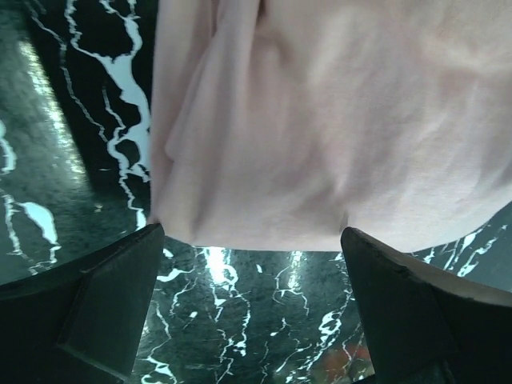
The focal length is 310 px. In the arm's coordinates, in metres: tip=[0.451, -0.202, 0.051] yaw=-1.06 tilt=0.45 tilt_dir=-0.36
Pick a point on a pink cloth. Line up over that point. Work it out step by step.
Pink cloth: pixel (310, 119)
Going straight down, the gripper lands at: (253, 235)
Offset right in the picture ≈ 0.025 m
Offset up in the picture ≈ 0.053 m
Picture right, in the arm's axes = (cos(yaw), sin(yaw)) = (cos(-1.06), sin(-1.06)) = (0.489, -0.872)
Picture up, in the arm's axes = (-sin(yaw), cos(yaw)) = (0.872, 0.489)
Move = offset right × picture right + offset up × picture up = 0.025 × (0.489, -0.872) + 0.053 × (0.872, 0.489) = (0.058, 0.004) m
Target = tip + move = (0.451, -0.202) + (0.058, 0.004) = (0.509, -0.198) m
Distance to move = √(0.058² + 0.004²) = 0.058 m
Lined up to begin with (within 0.02 m)? 0.058 ≥ 0.02, so no
